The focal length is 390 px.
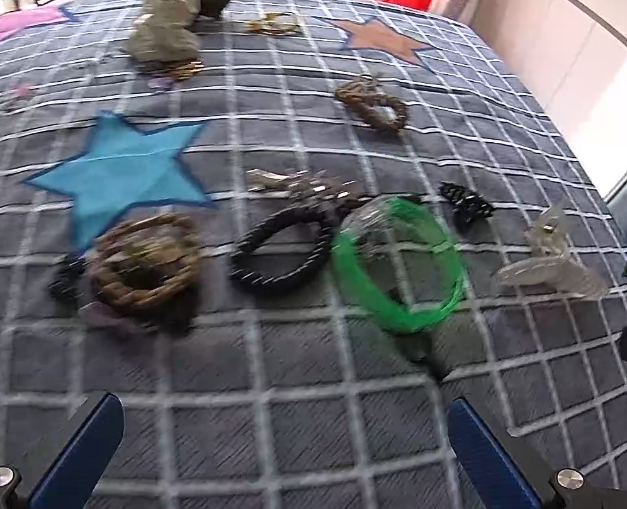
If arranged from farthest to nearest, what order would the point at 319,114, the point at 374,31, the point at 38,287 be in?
the point at 374,31, the point at 319,114, the point at 38,287

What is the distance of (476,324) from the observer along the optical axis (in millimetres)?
208

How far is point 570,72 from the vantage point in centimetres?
121.0

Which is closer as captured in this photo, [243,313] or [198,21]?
[243,313]

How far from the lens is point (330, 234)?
0.698 feet

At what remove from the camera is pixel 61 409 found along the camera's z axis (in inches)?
5.48

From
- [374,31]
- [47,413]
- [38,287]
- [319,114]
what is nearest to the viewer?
[47,413]

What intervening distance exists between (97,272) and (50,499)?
12.6 centimetres

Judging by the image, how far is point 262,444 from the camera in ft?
0.497

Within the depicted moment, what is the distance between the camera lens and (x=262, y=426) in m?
0.156

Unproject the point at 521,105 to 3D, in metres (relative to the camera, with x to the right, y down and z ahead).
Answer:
(0.253, -0.183, 0.399)

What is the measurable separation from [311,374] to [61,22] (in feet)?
1.665

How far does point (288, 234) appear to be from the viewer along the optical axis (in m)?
0.218

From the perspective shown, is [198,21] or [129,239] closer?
[129,239]

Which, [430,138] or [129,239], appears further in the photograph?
[430,138]

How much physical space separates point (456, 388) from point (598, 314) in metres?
0.157

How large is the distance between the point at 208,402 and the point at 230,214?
4.18 inches

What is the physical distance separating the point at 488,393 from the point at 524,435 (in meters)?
0.034

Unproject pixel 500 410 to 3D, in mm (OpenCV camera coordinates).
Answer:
(103, 82, 181)

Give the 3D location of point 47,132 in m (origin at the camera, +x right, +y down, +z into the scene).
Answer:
(-0.197, -0.097, 0.233)

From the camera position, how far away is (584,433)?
0.181 metres

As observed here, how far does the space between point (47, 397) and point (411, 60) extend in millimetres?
445

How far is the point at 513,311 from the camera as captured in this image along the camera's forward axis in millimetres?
219
